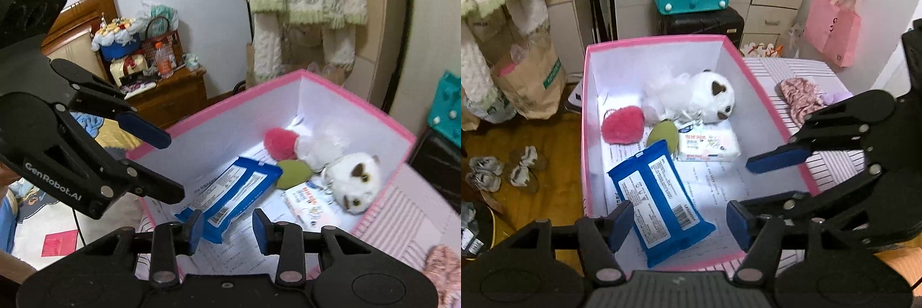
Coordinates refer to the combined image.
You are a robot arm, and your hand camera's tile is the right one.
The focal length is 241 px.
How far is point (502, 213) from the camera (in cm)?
85.6
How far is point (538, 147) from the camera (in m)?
1.06
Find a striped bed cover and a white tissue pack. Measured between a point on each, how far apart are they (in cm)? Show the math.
Striped bed cover: pixel (788, 69), depth ≈ 48.5 cm
White tissue pack: pixel (707, 145), depth ≈ 31.8 cm
Offset in the image plane ≈ 27.5 cm
Depth offset = 48.5 − 31.8 = 16.7 cm
Total distance = √(offset in the image plane² + depth offset²) = √(27.5² + 16.7²) = 32.2 cm
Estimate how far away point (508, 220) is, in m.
0.85
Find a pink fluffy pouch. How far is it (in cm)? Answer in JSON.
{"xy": [624, 126], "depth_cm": 31.1}
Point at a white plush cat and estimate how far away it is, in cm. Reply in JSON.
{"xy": [704, 97], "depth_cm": 31.3}
